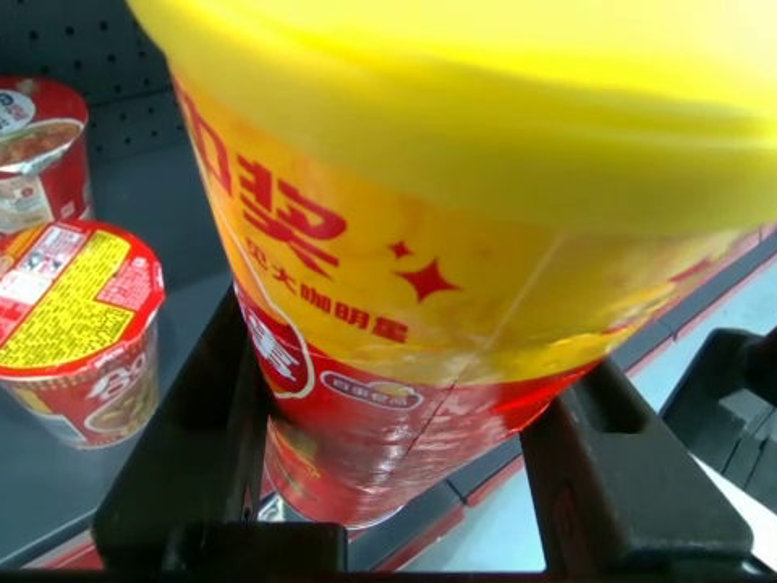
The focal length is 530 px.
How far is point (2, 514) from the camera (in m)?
0.270
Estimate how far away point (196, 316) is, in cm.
36.8
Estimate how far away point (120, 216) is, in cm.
41.4
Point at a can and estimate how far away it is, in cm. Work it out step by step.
Location: (54, 297)
Opposite edges: (13, 395), (137, 239)
Apparent size = √((137 − 13)² + (395 − 239)²) = 199 px
Physical size ≈ 8.9 cm
Distance from the camera = focal length × physical size / apparent size = 530 × 8.9 / 199 = 23.7 cm
